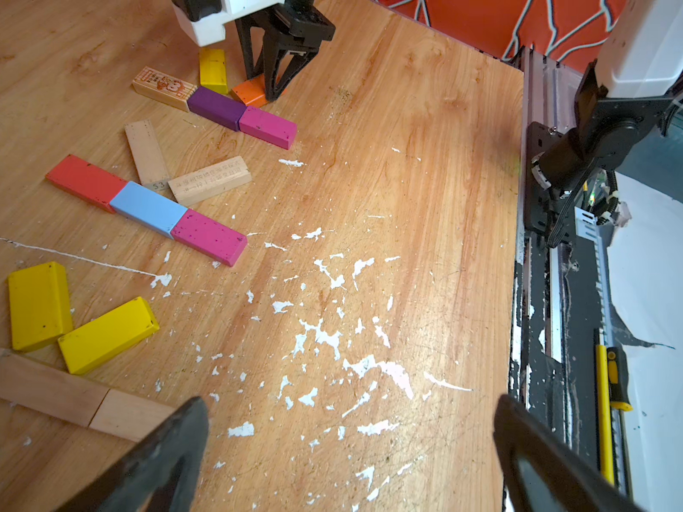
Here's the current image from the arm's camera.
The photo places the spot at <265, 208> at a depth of 31.1 cm.
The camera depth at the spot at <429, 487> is 24.3 cm.
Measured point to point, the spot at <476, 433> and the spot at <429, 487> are 6.2 cm apart.
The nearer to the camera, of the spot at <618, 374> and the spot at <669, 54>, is the spot at <669, 54>.
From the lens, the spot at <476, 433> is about 26.5 cm away.
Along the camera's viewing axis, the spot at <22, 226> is 26.1 cm out.
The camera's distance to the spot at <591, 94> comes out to 30.2 cm.
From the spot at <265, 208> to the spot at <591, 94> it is 37.7 cm.
